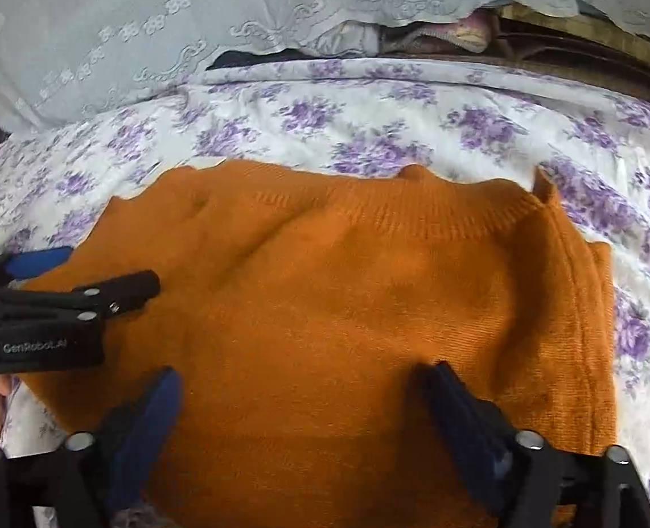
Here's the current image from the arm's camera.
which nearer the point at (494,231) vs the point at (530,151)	The point at (494,231).
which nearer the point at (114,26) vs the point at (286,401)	The point at (286,401).
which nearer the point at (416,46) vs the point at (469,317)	The point at (469,317).
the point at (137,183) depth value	0.300 m.
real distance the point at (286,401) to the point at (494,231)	0.120 m.
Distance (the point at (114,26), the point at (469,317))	0.753 m.
